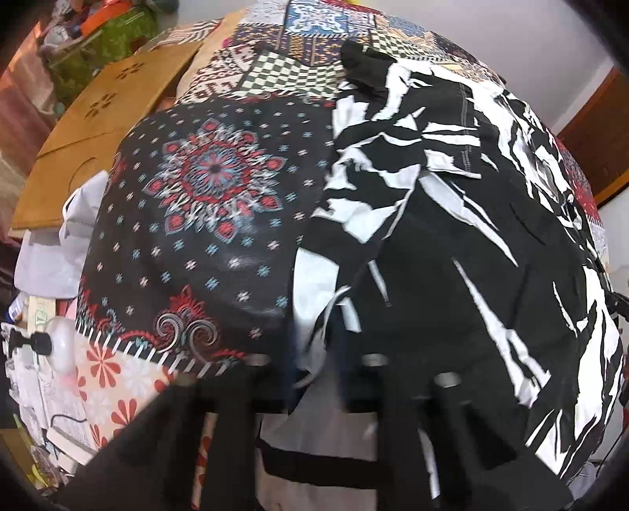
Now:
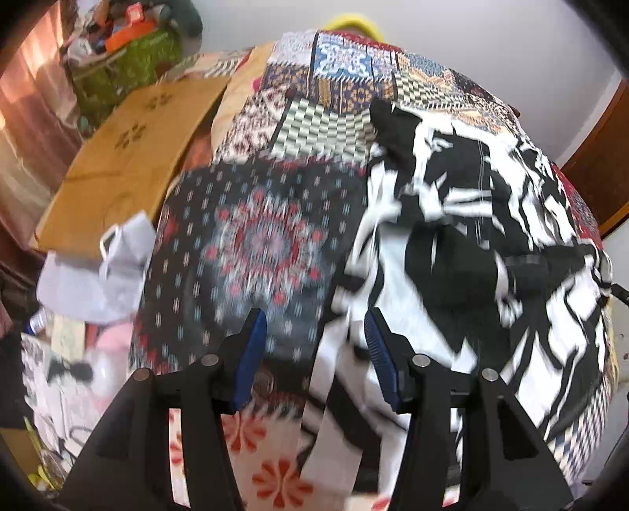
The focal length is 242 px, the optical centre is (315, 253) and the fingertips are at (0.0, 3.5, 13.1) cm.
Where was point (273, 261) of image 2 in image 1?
[220, 189]
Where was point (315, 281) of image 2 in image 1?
[269, 207]
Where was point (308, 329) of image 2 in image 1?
[259, 264]
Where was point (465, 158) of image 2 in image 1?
[445, 96]
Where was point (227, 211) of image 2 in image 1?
[176, 145]
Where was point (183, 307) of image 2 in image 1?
[123, 251]
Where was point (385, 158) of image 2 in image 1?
[354, 93]
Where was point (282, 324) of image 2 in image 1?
[227, 258]
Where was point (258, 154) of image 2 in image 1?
[218, 96]
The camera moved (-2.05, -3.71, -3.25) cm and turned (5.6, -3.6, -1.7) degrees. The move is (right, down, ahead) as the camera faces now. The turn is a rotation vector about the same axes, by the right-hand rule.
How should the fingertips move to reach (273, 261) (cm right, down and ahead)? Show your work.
In image 1: (220, 189)
Lens distortion: too large to triangulate
Depth ≈ 19.4 cm
Right of the camera = (x - centre x) × depth / focal length = (273 - 315) × 19.4 / 242 = -3.4 cm
Down from the camera = (y - centre y) × depth / focal length = (261 - 253) × 19.4 / 242 = 0.6 cm
Offset = (right, down, depth) - fingertips = (-3.4, 0.6, 19.4) - (0.0, 3.5, 13.1) = (-3.4, -2.9, 6.3) cm
Between the fingers? no
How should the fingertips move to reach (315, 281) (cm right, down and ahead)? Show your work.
In image 1: (269, 207)
Lens distortion: small
Corrected for the turn = (269, 207) rotated by (-5.6, 3.6, 1.7) degrees = (286, 230)
Disparity in y = 230 - 281 = -51 px
Pixels from centre = 230 - 253 = -23 px
Depth = (focal length × move down - pixels from centre × move ahead) / disparity = (242 × (-3.71) - (-23) × (-3.25)) / (-51) = (-897.82 - 74.75) / (-51) = -972.57 / (-51) = 19.1 cm
Right of the camera = (x - centre x) × depth / focal length = (315 - 315) × 19.1 / 242 = 0.0 cm
Down from the camera = (y - centre y) × depth / focal length = (281 - 253) × 19.1 / 242 = 2.2 cm
Offset = (right, down, depth) - fingertips = (0.0, 2.2, 19.1) - (0.0, 3.5, 13.1) = (0.0, -1.3, 6.0) cm
Between the fingers? no
